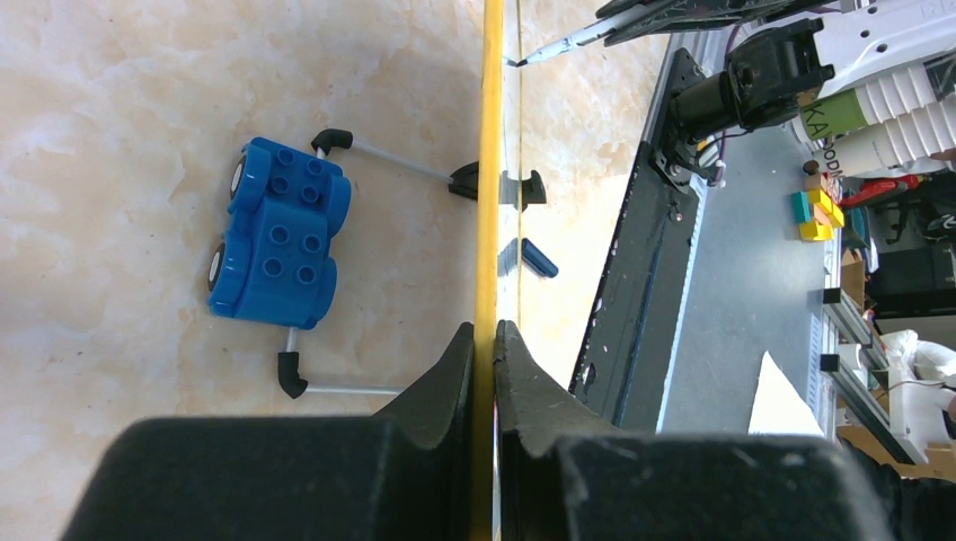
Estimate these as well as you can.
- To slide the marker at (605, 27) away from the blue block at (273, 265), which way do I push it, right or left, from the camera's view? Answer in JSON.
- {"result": "right"}
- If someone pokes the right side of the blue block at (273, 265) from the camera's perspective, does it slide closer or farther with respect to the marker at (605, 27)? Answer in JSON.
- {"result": "farther"}
